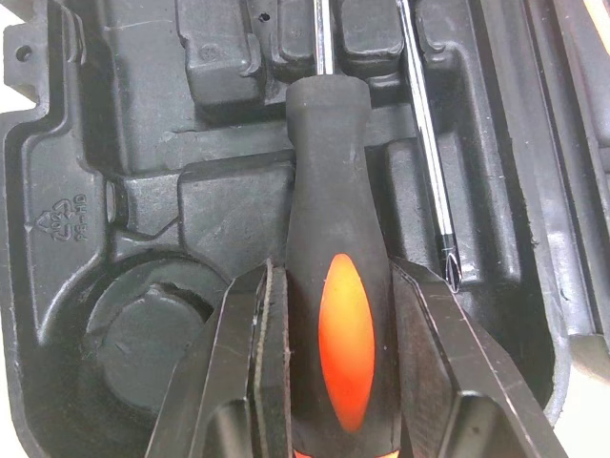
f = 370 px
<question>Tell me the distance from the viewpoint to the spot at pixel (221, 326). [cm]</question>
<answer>6.7 cm</answer>
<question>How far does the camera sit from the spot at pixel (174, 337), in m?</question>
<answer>0.101 m</answer>
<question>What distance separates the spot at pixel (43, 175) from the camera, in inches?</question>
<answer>4.1 in</answer>
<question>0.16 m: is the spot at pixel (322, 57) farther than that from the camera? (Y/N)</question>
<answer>N</answer>
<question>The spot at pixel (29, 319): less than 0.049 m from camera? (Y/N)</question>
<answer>N</answer>
